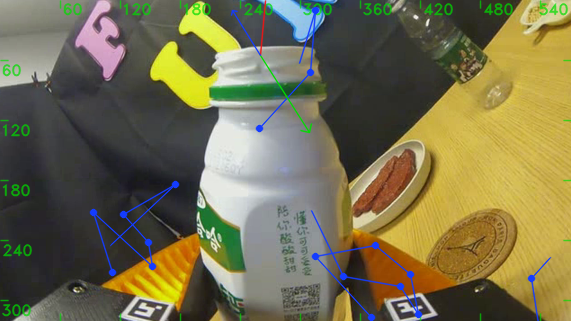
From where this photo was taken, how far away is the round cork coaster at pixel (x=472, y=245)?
8 in
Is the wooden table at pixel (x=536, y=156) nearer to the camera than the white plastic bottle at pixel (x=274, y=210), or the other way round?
The white plastic bottle
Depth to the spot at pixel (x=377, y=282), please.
4 in
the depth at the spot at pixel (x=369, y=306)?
3 in
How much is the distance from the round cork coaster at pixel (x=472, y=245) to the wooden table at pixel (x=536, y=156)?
5 in
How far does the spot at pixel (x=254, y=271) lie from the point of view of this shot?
4 in
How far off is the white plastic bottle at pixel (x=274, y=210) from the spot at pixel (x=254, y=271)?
1 in
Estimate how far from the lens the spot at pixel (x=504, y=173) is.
10 in
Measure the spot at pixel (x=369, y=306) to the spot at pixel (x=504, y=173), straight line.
10 in
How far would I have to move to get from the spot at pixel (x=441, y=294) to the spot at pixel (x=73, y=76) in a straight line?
55 in
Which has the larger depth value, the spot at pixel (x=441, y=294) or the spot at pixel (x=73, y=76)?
The spot at pixel (x=73, y=76)
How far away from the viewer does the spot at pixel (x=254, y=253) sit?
4 in
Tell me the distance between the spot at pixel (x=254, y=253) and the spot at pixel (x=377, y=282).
2 in
